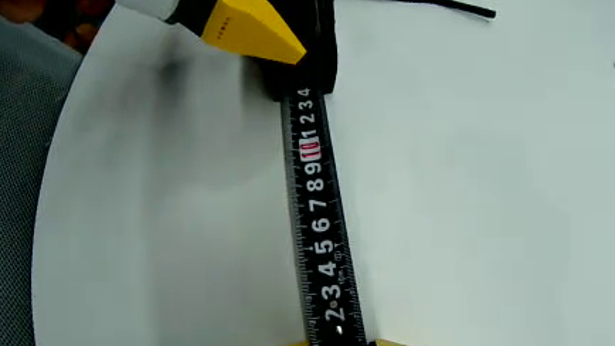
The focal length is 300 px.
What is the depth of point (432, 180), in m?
0.15
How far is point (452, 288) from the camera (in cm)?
13.3
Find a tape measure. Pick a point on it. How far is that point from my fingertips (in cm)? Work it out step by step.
Where the fingertips would meet: at (353, 338), depth ≈ 12.5 cm
Tape measure: at (330, 304), depth ≈ 11.5 cm
Ahead = object depth − fingertip depth = 11.5 − 12.5 = -1.0 cm
Right of the fingertips ≈ -1.0 cm
Down from the fingertips ≈ -2.1 cm
Distance = √(ahead² + right² + down²) = √((-1.0)² + (-1.0)² + (-2.1)²) = 2.5 cm
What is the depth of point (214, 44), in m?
0.12
